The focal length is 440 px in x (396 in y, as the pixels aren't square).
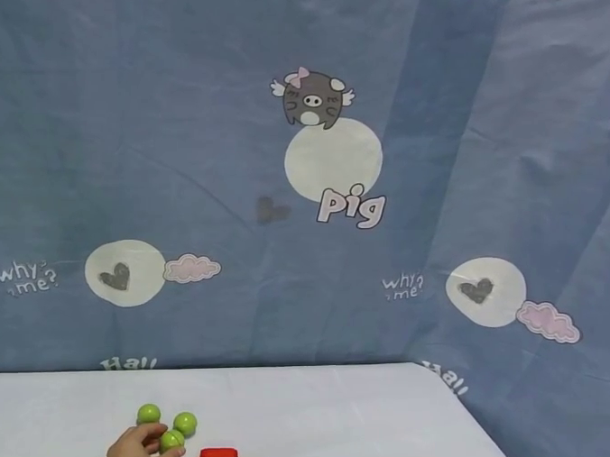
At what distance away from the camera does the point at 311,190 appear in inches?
26.31

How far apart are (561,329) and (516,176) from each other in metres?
0.248

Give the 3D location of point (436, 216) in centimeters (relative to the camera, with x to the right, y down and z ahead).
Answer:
(20.7, -1.9, 76.5)

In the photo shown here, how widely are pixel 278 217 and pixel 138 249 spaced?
22.3 cm

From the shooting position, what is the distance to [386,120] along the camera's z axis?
0.625 m

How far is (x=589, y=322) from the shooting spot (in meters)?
0.642

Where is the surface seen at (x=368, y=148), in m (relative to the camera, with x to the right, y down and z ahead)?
(0.083, -0.121, 0.636)

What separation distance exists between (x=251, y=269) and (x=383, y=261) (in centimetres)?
21.5

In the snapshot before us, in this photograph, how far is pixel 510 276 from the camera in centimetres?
74.7

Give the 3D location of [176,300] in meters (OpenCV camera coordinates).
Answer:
(-0.213, 0.133, 0.697)

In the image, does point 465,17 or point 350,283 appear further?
point 350,283

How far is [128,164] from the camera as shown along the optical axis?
0.577 metres

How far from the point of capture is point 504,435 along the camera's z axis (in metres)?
0.736

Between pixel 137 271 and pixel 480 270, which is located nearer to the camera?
pixel 137 271

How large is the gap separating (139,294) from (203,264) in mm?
117

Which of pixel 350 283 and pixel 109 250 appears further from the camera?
pixel 350 283

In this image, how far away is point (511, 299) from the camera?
0.745m

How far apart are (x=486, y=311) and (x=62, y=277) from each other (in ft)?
2.244

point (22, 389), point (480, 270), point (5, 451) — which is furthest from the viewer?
point (480, 270)

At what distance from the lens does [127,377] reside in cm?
69.8

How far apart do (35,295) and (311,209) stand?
1.470 feet

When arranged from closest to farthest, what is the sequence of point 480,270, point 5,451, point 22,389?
point 5,451, point 22,389, point 480,270

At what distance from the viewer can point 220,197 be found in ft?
2.121
